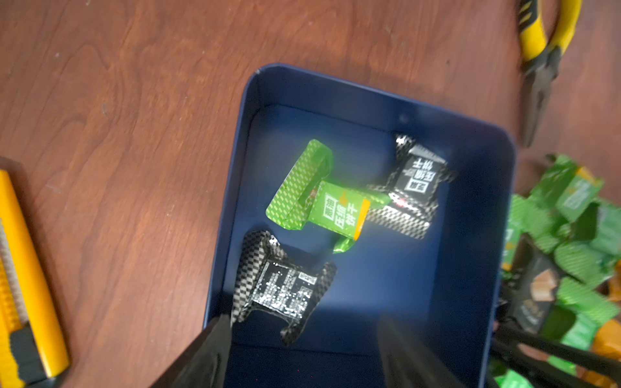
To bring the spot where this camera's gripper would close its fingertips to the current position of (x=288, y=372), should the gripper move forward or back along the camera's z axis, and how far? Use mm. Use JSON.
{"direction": "forward", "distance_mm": 68}

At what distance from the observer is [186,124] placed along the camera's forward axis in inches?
6.72

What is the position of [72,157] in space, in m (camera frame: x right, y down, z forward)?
(-0.171, -0.028, 0.159)

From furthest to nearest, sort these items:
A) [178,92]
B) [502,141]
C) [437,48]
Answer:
[437,48] → [178,92] → [502,141]

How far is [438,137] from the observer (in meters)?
0.172

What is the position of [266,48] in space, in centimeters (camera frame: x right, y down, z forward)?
(-3.4, -11.6, 18.0)

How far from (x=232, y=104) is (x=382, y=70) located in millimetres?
135

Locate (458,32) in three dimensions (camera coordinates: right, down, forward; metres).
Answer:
(0.146, -0.149, 0.208)

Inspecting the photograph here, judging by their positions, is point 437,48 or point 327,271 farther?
point 437,48

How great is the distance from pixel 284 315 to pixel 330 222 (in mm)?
73

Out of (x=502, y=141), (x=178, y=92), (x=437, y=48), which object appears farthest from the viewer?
(x=437, y=48)

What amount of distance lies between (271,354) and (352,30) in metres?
0.265

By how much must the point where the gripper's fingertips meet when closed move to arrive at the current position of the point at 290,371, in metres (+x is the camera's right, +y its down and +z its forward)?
(-0.012, 0.073, 0.069)

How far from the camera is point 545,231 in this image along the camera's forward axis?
21.4 centimetres

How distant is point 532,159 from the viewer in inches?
8.74

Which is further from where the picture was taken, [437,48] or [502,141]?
[437,48]

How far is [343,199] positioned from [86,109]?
0.200 meters

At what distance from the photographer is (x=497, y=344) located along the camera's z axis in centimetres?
16.3

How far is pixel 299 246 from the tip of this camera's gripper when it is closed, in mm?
88

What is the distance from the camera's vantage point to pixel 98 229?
0.531 feet

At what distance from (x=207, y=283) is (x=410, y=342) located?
0.505ft

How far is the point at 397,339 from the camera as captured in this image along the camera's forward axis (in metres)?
0.076

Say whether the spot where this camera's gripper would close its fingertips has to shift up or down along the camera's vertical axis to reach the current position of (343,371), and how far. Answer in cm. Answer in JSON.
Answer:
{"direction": "down", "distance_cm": 8.1}

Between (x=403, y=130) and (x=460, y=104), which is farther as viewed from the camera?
(x=460, y=104)

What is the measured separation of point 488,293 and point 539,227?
4.96 inches

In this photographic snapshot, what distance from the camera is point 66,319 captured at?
159 mm

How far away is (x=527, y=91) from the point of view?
21.4 centimetres
